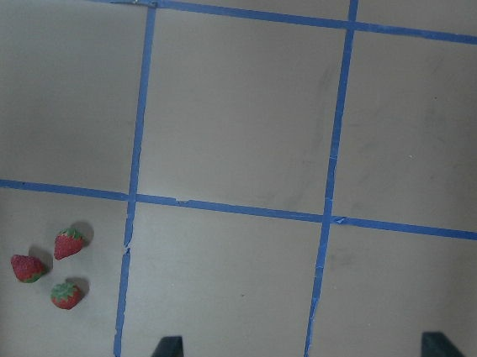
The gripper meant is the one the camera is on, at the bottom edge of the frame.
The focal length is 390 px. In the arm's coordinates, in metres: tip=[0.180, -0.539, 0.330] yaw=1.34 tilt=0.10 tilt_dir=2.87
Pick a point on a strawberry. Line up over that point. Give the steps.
Strawberry: pixel (29, 268)
Going straight down, the gripper lands at: (282, 248)
Error right in the image ≈ -0.304 m
Error up in the image ≈ -0.015 m
Image right, in the arm's axes = (cos(yaw), sin(yaw)) = (cos(1.34), sin(1.34)) = (0.229, 0.973)
Image up, in the arm's axes = (-sin(yaw), cos(yaw)) = (-0.973, 0.229)
Move = error right × image right + error up × image up = -0.304 × (0.229, 0.973) + (-0.015) × (-0.973, 0.229) = (-0.055, -0.299) m
Target = tip + move = (0.180, -0.539) + (-0.055, -0.299) = (0.125, -0.838) m
Distance to move = √((-0.055)² + (-0.299)²) = 0.304 m
Lined up before moving (within 0.02 m)? 0.304 ≥ 0.02, so no
